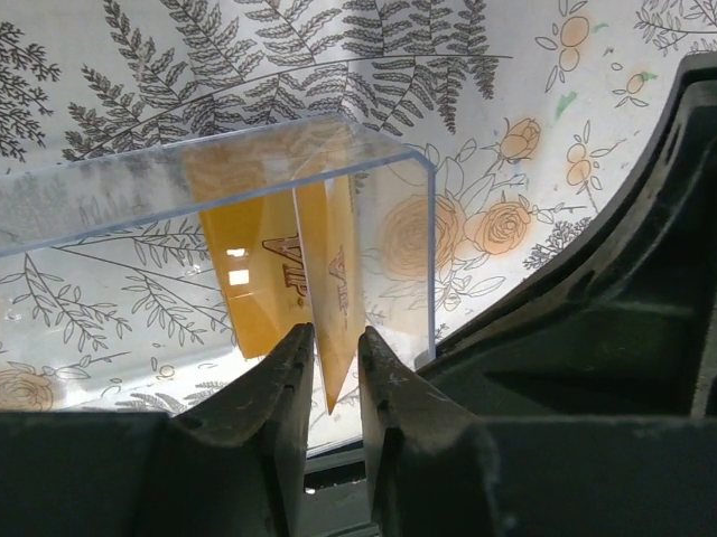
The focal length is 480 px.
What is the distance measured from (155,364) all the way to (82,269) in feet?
0.163

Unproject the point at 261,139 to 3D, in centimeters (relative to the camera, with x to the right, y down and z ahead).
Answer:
(-3.2, -4.3, 15.8)

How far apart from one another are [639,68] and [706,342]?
0.164 metres

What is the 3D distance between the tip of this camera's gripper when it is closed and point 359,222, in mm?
59

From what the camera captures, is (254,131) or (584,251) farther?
(254,131)

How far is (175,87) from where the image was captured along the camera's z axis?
5.92 inches

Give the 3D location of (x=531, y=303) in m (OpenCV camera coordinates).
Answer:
(0.045, 0.009, 0.128)

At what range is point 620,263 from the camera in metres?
0.097

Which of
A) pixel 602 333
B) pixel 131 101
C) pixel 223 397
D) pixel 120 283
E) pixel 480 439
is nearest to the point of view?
pixel 480 439

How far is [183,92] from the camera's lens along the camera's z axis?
0.152m

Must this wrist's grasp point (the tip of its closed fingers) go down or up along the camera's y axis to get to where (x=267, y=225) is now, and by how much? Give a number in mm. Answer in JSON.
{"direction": "up", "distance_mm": 36}

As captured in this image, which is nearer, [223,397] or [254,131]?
[223,397]

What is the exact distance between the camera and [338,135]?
0.156 meters

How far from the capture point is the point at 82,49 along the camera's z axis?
137 millimetres

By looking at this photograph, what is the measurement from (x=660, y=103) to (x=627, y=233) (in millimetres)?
164

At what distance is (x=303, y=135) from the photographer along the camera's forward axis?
0.157m

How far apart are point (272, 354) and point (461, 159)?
12.3 cm

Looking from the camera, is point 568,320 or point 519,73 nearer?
point 568,320

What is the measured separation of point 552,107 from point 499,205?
0.147 feet

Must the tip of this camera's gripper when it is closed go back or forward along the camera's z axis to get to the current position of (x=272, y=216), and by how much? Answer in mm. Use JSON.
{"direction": "forward", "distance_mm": 20}

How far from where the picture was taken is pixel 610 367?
0.112m

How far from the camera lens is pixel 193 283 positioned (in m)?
0.182

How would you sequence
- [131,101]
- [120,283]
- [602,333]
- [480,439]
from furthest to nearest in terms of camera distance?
1. [120,283]
2. [131,101]
3. [602,333]
4. [480,439]

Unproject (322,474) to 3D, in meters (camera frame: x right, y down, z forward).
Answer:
(-0.020, 0.113, 0.261)

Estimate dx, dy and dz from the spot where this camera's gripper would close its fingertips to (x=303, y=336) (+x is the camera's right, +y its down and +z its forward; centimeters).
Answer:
(-0.7, -0.2, -1.8)

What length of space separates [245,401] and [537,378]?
0.265 ft

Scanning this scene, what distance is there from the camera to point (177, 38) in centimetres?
14.5
